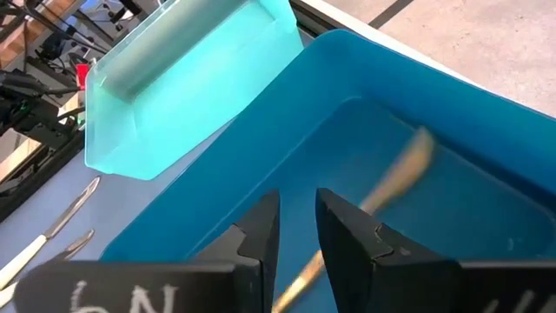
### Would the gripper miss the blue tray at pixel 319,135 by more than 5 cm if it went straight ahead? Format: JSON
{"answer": false}

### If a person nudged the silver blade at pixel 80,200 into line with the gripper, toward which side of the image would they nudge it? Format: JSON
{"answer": "right"}

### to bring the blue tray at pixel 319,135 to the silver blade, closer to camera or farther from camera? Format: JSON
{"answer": "farther"}

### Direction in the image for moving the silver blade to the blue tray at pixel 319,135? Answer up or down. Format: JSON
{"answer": "up"}

